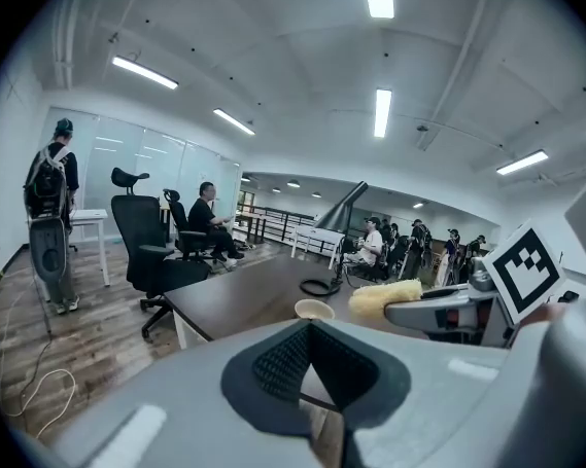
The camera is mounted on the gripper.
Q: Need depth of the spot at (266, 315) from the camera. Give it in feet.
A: 1.4
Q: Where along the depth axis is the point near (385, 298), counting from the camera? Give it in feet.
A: 0.5
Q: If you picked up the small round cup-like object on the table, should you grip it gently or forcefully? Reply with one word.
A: Gently
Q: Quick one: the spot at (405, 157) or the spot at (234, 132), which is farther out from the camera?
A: spot at (234, 132)
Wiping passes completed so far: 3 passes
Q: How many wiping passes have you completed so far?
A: 3 passes
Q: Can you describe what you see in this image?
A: A gripper is held over a dark table with a small cup-like object and a fuzzy yellowish item on it, in a bright office-like room with black chairs and several people sitting or standing.
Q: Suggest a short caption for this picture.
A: Gripper at a table in a busy office
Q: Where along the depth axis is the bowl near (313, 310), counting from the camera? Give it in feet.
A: 1.5
